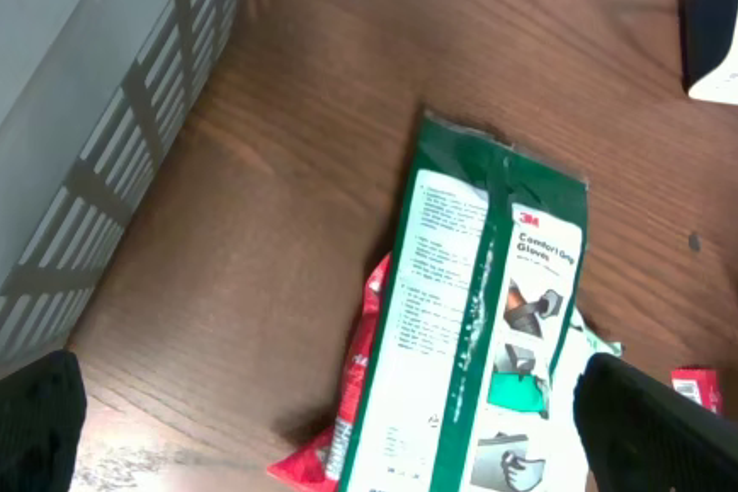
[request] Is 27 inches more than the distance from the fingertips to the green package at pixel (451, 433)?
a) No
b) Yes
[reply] b
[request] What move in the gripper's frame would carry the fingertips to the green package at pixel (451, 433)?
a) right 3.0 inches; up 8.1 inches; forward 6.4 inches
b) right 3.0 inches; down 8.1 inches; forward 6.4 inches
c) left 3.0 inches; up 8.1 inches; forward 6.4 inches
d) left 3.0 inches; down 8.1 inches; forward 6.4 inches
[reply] b
